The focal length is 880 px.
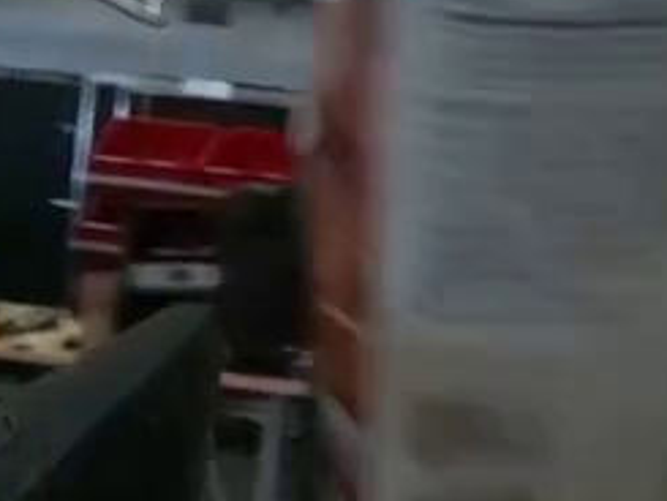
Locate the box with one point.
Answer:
(564, 132)

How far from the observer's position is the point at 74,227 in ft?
15.068

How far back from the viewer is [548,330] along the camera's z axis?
14.7 cm

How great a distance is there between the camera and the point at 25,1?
4.952 metres

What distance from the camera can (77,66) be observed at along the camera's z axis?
16.158ft

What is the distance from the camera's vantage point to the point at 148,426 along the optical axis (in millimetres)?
84

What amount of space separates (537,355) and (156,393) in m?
0.081

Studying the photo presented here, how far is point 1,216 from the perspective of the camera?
4.594m

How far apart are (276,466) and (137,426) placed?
3179 millimetres

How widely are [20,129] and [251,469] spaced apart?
7.110 feet

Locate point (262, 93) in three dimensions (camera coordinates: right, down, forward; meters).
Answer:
(-0.394, -0.893, 5.025)

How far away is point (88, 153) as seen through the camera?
4.701 meters

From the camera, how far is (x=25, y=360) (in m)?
2.960

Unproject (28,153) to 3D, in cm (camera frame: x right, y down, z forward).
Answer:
(-157.1, -50.7, 468.6)
